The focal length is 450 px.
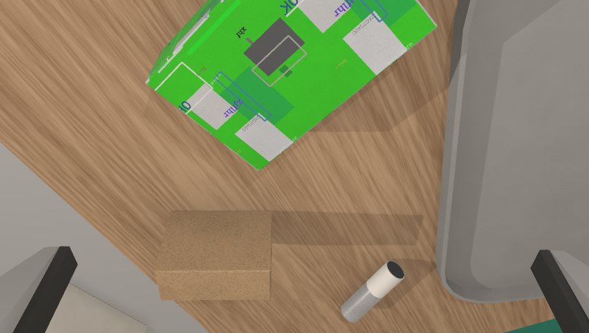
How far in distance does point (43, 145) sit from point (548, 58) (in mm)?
315

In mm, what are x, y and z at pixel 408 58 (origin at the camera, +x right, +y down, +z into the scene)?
(66, -63, 262)

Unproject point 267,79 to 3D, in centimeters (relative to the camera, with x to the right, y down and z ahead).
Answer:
(-1.3, -4.3, 22.0)

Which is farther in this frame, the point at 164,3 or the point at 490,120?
the point at 490,120

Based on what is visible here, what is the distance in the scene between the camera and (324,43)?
0.690 feet

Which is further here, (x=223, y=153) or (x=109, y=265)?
(x=109, y=265)

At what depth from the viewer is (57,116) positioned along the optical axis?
0.909 ft

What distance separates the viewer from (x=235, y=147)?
0.244m

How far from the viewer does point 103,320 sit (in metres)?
1.539

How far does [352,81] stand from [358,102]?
0.057 meters

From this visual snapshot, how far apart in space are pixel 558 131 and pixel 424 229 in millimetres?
114

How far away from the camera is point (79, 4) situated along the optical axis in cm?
23.7

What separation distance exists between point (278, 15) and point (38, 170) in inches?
8.07

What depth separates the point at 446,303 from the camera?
0.404 meters

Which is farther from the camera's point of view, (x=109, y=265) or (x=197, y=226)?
(x=109, y=265)

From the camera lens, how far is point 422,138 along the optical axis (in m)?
0.295

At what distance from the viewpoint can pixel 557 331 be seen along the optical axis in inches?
17.32
